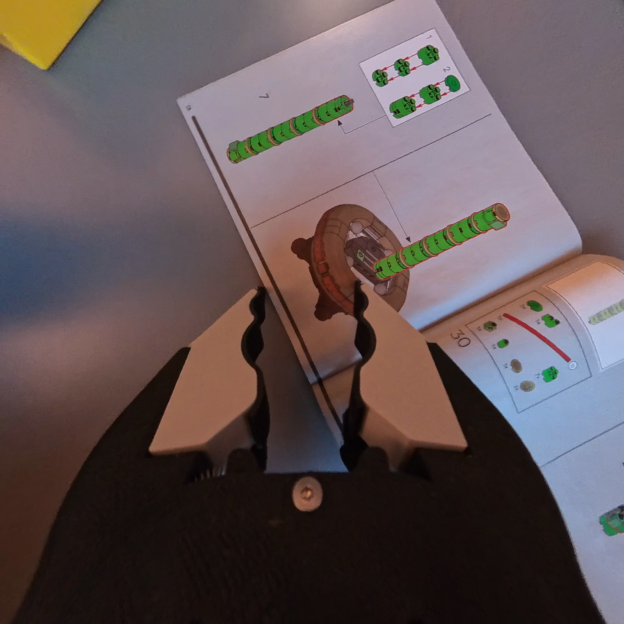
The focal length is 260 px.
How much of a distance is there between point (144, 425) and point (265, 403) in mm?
31

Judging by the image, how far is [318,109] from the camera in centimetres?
16.3

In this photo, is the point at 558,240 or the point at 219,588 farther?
the point at 558,240

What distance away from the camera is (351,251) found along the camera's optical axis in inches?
6.07

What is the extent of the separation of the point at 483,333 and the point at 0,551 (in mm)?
288

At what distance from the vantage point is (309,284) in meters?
0.154

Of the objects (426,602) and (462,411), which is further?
(462,411)

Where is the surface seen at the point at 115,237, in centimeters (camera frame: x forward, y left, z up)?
(15.8, 11.9, 4.5)

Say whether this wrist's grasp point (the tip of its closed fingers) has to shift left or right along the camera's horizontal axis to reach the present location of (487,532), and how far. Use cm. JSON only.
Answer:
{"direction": "right", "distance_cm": 3.2}

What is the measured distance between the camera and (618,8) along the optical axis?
0.546ft

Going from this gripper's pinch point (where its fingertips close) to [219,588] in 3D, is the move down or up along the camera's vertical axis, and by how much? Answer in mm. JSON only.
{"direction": "down", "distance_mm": 55}

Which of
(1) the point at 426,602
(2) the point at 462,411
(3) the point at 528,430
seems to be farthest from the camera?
(3) the point at 528,430

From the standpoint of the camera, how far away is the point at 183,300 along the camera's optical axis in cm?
15.5

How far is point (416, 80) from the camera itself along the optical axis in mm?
164

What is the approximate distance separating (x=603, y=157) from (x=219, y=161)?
0.769 ft

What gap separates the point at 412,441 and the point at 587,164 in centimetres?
21.0

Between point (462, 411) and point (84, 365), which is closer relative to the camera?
point (462, 411)

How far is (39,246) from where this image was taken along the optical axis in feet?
0.518

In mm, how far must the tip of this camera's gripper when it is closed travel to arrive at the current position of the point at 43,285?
159

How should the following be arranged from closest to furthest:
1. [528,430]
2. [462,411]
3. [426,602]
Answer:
1. [426,602]
2. [462,411]
3. [528,430]

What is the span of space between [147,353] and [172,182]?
10.5cm

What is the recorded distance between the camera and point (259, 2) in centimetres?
16.9

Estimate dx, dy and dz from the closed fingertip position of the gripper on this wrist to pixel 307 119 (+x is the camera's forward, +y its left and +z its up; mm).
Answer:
(9, 1, 106)

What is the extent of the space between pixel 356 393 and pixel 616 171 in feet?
0.718

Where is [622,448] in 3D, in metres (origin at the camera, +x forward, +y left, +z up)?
(0.144, -0.171, -0.075)

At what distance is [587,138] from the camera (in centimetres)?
16.0

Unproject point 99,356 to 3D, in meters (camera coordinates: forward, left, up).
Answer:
(0.153, 0.124, -0.026)
